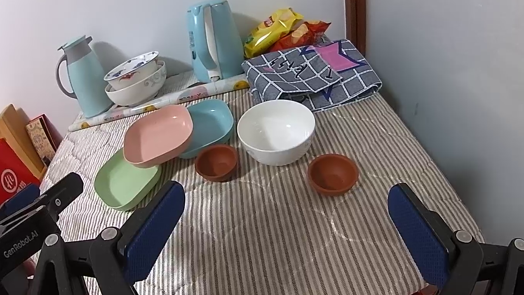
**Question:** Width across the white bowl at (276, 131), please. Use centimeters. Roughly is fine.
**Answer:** 12 centimeters

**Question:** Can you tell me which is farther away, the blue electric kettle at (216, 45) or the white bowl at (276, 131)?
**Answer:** the blue electric kettle

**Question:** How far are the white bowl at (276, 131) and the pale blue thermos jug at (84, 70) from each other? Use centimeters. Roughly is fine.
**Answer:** 59 centimeters

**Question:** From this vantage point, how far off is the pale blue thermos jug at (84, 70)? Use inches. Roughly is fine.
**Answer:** 19 inches

